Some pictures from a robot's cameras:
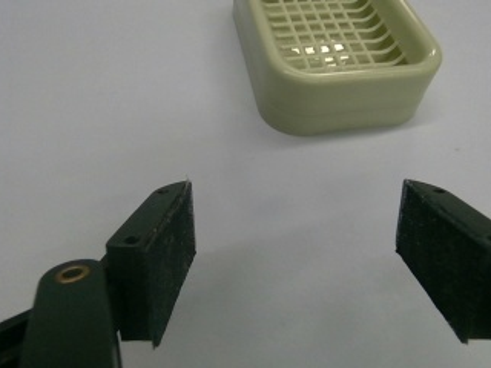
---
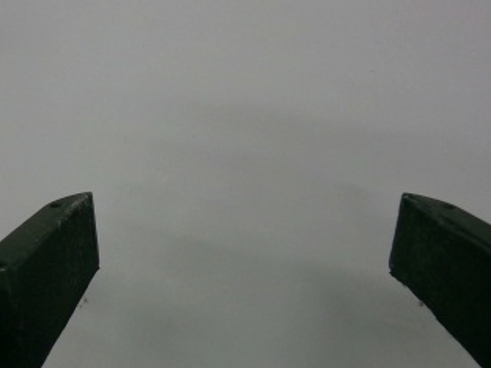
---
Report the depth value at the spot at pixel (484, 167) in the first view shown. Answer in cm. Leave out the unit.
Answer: 15.4
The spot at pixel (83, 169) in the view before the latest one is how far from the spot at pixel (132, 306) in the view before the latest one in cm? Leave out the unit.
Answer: 9.8
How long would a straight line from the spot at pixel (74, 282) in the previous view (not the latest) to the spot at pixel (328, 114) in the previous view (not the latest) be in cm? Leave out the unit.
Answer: 12.7
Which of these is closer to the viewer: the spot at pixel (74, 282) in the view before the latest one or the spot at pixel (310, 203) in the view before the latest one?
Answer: spot at pixel (74, 282) in the view before the latest one
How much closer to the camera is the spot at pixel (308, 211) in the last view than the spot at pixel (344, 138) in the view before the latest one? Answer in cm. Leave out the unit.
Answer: 2.7
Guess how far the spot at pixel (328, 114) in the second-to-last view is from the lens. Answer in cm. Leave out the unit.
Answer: 15.5
